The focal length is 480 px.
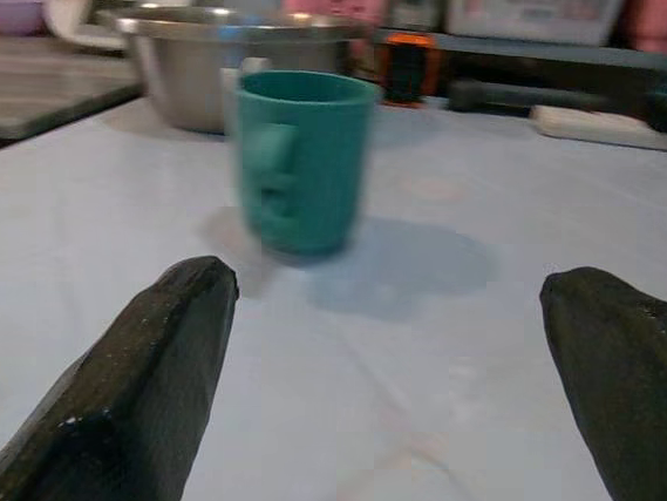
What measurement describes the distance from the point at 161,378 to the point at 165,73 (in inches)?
18.18

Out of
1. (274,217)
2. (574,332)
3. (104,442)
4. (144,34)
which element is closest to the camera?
(104,442)

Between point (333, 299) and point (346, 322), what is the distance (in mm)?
20

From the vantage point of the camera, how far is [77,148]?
0.45 metres

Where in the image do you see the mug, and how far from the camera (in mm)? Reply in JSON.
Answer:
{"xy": [303, 157], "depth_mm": 240}

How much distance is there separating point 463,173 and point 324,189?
0.737 feet

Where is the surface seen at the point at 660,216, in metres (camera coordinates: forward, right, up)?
(0.378, 0.261, 0.027)

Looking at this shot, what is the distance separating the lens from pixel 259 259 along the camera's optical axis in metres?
0.28

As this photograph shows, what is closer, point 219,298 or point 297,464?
point 219,298

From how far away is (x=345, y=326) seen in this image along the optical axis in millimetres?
236

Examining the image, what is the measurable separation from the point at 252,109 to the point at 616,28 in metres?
0.68

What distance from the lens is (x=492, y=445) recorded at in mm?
180

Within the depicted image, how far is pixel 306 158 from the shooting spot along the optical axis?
240 mm

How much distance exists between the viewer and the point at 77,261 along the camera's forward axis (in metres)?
0.27

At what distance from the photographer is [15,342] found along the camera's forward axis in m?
0.21

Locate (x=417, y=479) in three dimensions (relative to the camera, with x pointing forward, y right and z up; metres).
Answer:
(0.166, 0.030, -0.081)

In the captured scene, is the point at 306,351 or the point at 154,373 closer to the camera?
the point at 154,373

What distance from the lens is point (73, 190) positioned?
0.36 metres
